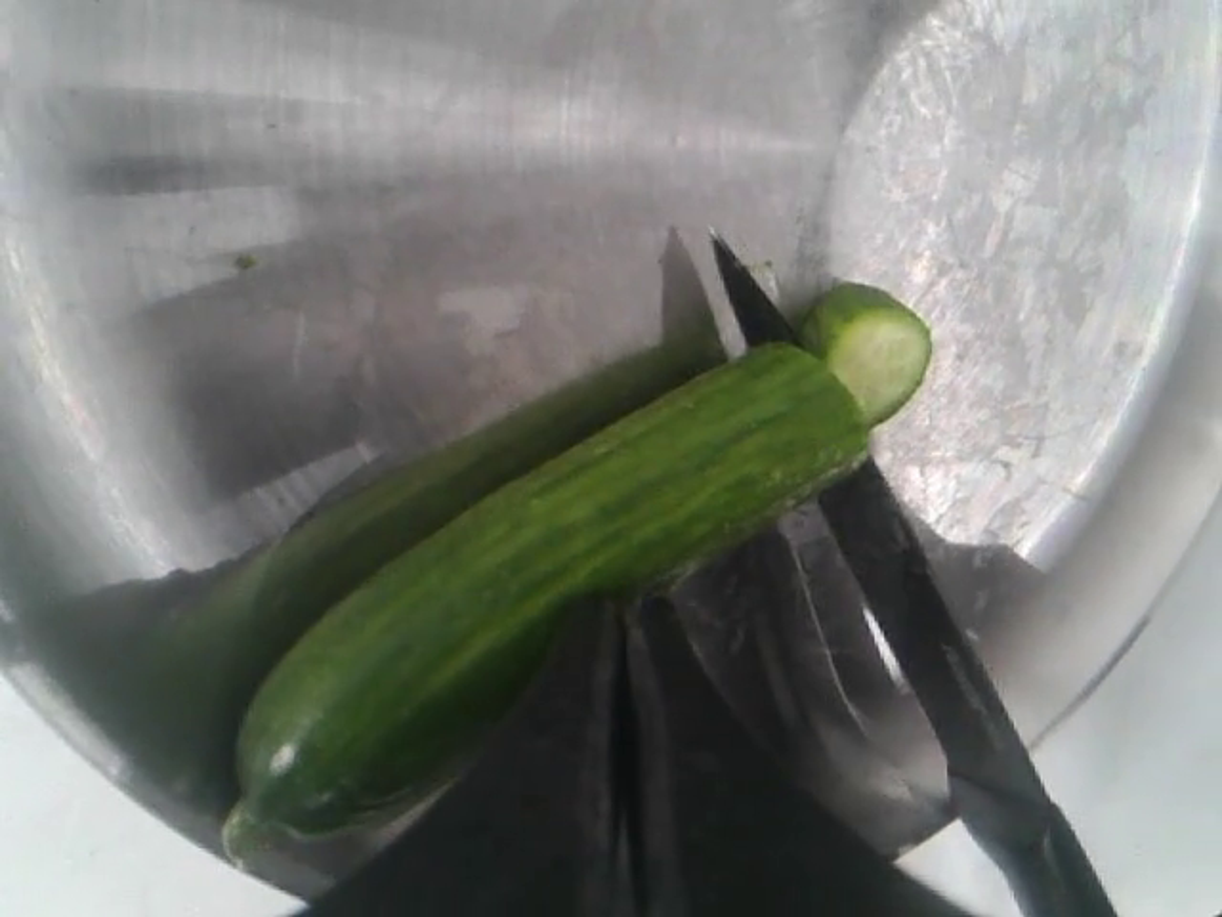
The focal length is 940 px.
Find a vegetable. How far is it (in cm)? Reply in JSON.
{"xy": [571, 564], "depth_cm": 11.1}
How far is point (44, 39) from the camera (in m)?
0.10
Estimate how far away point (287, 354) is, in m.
0.12
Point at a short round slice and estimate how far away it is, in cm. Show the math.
Pixel: (869, 344)
Edges: (829, 288), (912, 393)
Apparent span = √((912 - 829)² + (393 - 288)²) = 134 px
Actual span ≈ 2.2 cm
Distance from the camera = focal length · actual span / apparent span = 940 · 2.2 / 134 = 15.4 cm
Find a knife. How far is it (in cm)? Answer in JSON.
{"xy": [898, 572], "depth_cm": 15.3}
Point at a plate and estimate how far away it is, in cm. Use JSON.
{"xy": [1032, 230], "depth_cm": 17.9}
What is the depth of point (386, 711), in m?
0.10
